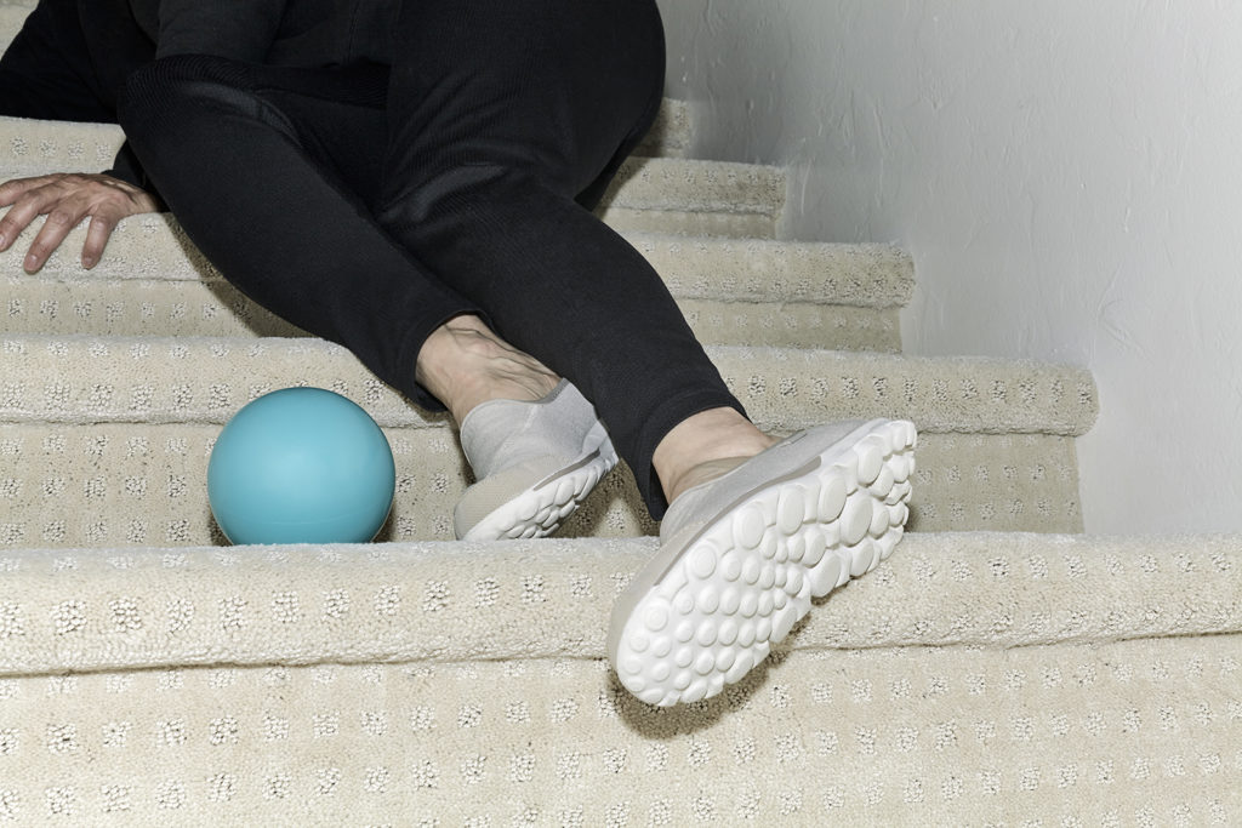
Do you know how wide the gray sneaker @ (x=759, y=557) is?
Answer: 11 centimetres.
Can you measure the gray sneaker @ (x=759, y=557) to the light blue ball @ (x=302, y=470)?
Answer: 41 centimetres.
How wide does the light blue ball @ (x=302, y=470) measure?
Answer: 14 centimetres.
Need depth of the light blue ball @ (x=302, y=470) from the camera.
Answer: 146 centimetres.
